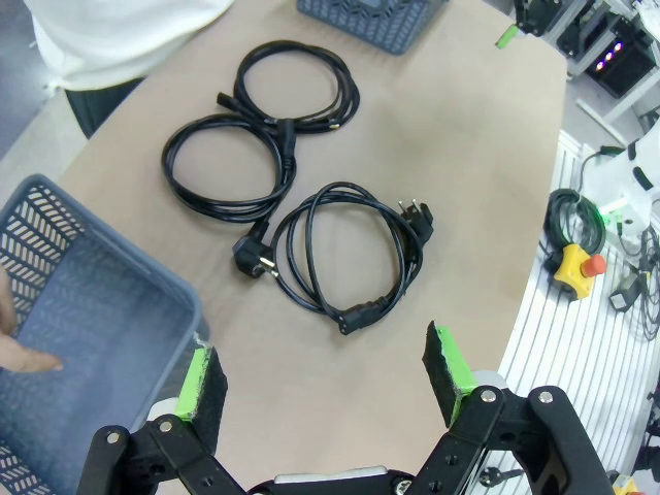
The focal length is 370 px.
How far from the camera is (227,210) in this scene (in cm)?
39.5

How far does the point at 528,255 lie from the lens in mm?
466

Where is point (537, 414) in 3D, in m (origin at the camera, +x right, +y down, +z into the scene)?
(0.056, 0.044, 0.084)

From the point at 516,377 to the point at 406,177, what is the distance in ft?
1.286

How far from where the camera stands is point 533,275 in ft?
2.069

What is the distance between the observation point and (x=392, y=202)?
0.451 m

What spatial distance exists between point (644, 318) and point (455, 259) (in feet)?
2.033

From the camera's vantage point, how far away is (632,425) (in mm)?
571

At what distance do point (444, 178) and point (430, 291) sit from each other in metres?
0.156

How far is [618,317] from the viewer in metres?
0.637

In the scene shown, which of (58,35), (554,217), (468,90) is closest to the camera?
(58,35)

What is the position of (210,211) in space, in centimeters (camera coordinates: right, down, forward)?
(-13.2, -4.5, 39.1)

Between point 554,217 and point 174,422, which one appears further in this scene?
point 554,217

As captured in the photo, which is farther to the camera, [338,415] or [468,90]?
[468,90]

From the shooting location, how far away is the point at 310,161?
0.450 meters

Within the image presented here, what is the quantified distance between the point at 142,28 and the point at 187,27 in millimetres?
75

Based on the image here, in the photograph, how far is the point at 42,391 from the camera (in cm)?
31.0
